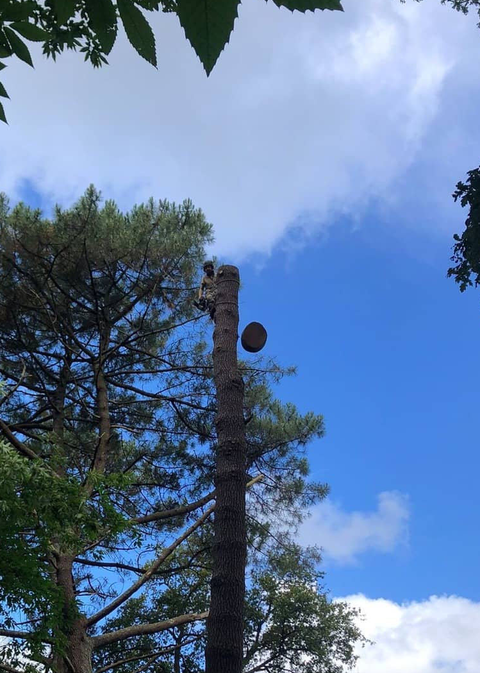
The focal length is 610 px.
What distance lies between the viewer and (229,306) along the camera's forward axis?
17.8 ft

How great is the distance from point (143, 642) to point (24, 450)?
7177mm

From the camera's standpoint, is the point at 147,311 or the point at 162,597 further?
the point at 162,597

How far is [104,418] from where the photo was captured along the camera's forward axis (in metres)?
9.18

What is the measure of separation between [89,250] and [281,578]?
24.6 feet

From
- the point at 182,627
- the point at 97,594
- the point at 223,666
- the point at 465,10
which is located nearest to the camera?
the point at 223,666

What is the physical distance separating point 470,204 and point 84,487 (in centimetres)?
1090

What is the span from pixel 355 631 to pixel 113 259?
32.5ft

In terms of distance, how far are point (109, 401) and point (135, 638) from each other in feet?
18.9

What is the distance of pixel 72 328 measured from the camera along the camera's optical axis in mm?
9775

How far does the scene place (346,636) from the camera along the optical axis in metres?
13.5

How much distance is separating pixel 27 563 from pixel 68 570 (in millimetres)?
2119

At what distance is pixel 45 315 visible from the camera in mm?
9743

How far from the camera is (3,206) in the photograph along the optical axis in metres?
10.0

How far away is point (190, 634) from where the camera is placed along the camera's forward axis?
1046 centimetres

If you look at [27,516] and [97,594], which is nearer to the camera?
[27,516]

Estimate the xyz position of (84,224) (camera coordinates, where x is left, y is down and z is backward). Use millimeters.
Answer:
(2382, -1723, -9336)

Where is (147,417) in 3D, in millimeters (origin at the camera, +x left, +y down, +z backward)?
(1608, 1405, -10621)

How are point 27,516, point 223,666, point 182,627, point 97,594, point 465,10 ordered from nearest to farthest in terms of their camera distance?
1. point 223,666
2. point 27,516
3. point 97,594
4. point 182,627
5. point 465,10

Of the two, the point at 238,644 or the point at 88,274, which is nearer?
the point at 238,644

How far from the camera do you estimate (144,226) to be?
962cm

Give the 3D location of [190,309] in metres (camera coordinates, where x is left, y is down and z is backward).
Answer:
(0.88, -0.47, -10.66)

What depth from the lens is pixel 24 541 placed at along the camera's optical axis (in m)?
6.24
